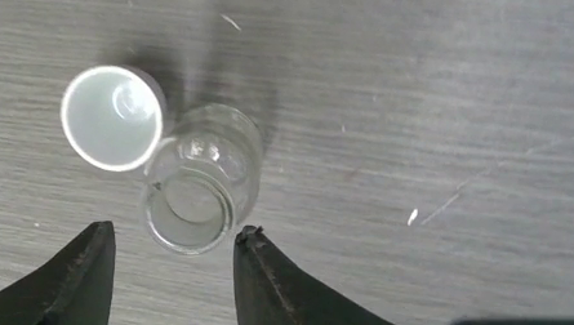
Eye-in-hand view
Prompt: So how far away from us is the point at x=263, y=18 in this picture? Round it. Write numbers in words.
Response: Ten inches

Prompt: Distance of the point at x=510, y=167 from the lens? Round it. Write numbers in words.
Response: Eleven inches

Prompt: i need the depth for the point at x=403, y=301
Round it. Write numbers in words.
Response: Twelve inches

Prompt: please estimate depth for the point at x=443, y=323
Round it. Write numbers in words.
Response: Twelve inches

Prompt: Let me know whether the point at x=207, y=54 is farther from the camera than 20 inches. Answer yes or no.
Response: No

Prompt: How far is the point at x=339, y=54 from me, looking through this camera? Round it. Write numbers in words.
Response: Ten inches

